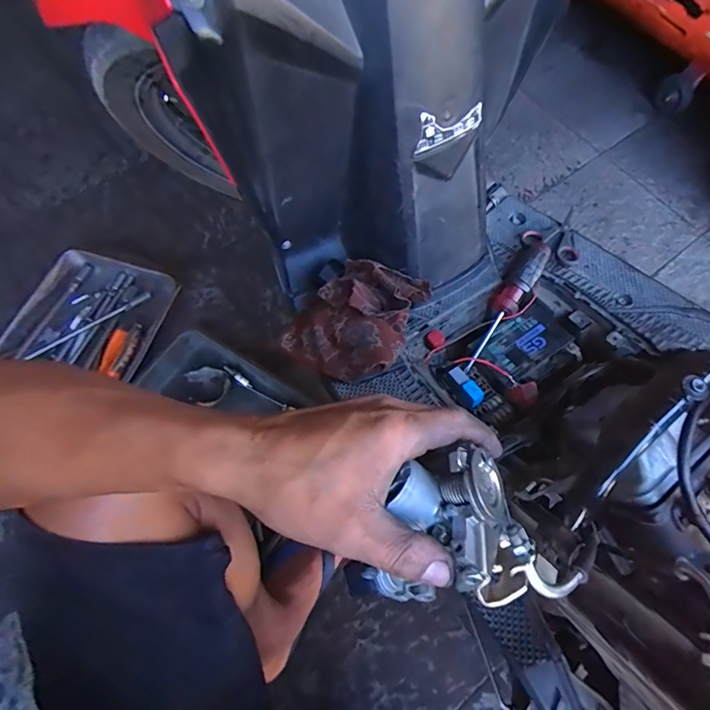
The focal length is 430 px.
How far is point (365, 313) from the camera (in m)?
0.43
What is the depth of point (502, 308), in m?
0.51
